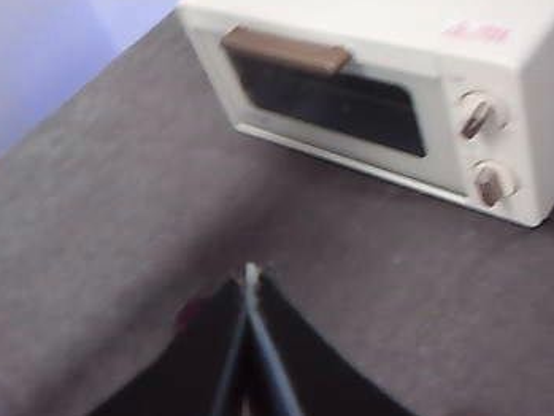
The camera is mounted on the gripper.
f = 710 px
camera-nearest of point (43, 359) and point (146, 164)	Point (43, 359)
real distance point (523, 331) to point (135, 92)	614 millimetres
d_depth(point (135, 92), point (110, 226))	168 millimetres
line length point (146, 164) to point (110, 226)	97 millimetres
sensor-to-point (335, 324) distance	642 millimetres
